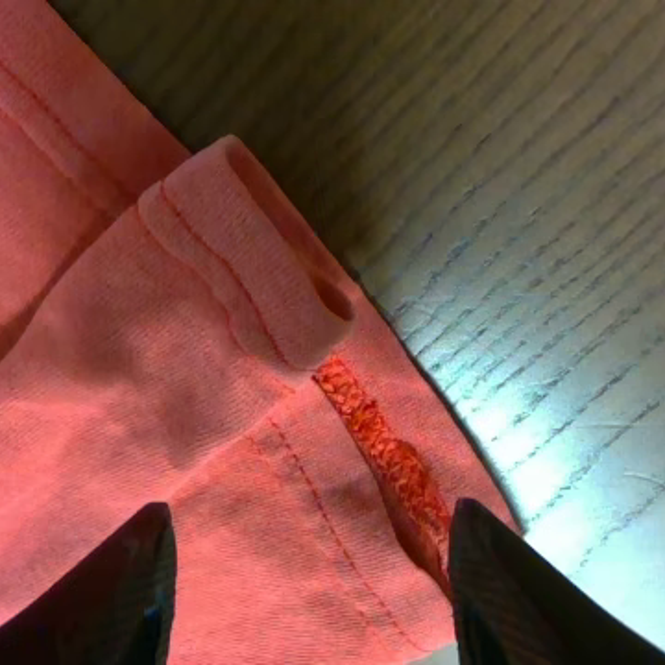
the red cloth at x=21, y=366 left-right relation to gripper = Left
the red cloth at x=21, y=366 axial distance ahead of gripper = 3 cm
